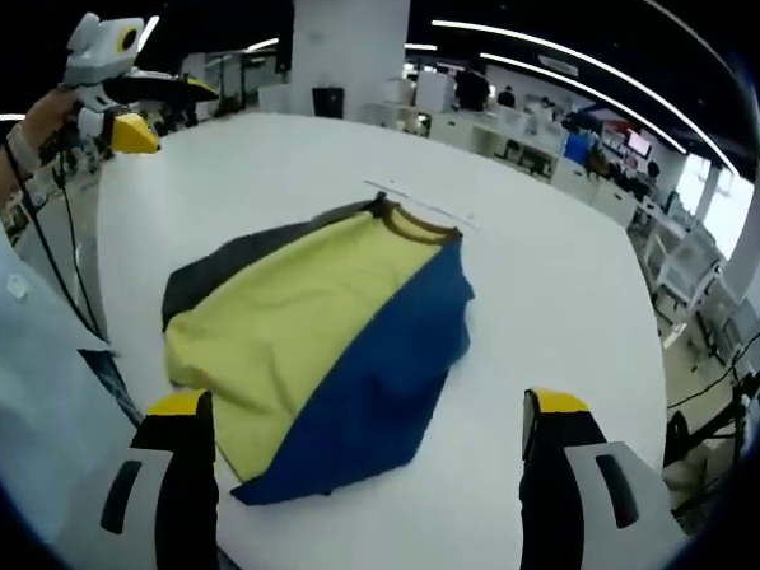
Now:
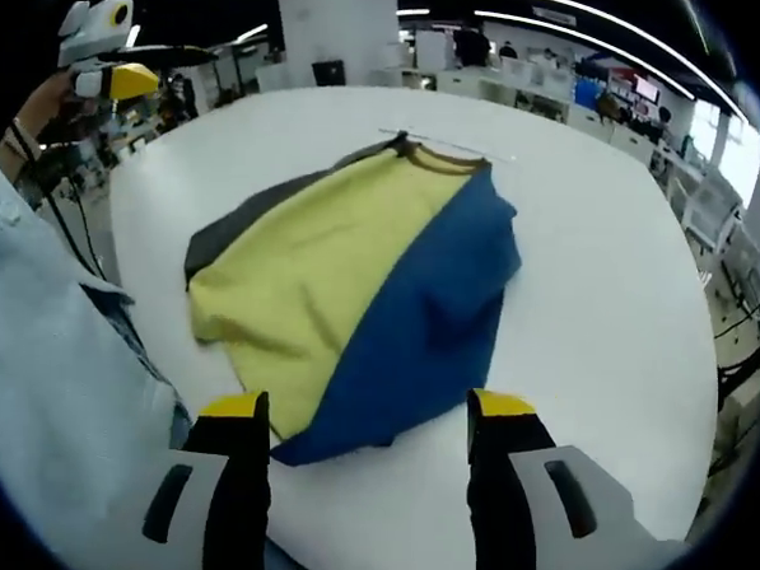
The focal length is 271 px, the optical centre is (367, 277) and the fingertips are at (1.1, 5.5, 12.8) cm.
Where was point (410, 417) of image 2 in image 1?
[349, 475]
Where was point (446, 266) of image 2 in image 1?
[398, 345]
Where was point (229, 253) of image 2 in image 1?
[206, 304]
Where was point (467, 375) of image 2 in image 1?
[402, 446]
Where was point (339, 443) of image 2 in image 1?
[289, 489]
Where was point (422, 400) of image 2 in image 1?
[359, 465]
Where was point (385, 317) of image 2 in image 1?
[336, 389]
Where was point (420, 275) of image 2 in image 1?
[374, 352]
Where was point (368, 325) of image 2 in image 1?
[321, 395]
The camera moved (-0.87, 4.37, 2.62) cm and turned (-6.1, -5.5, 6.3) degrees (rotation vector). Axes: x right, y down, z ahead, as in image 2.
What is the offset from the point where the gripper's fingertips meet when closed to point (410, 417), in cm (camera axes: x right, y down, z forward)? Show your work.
Match in image 1: (349, 475)
Lens distortion: too large to triangulate
Depth ≈ 14.1 cm
Right of the camera ≈ 2.5 cm
Down from the camera ≈ 8.2 cm
From the fingertips = (right, down, depth) - fingertips = (2.5, 8.2, 14.1) - (1.1, 5.5, 12.8) = (1.4, 2.7, 1.3) cm
Between the fingers? no
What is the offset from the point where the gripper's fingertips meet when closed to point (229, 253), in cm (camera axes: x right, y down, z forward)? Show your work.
Match in image 1: (206, 304)
Lens distortion: too large to triangulate
Depth ≈ 24.4 cm
Right of the camera ≈ -13.7 cm
Down from the camera ≈ -2.4 cm
From the fingertips = (right, down, depth) - fingertips = (-13.7, -2.4, 24.4) - (1.1, 5.5, 12.8) = (-14.8, -7.9, 11.6) cm
Between the fingers? no
